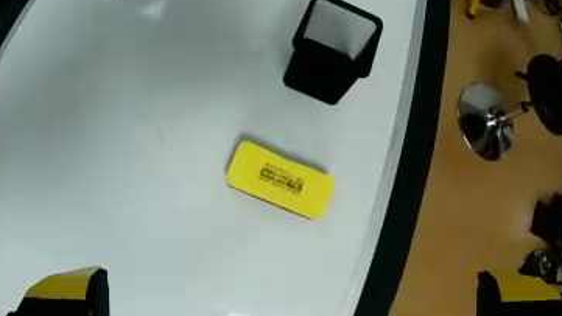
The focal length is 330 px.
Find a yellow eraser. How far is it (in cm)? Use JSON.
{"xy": [262, 173], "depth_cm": 33.3}
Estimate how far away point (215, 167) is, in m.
0.355
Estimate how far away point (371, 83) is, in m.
0.412
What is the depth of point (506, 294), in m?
0.075
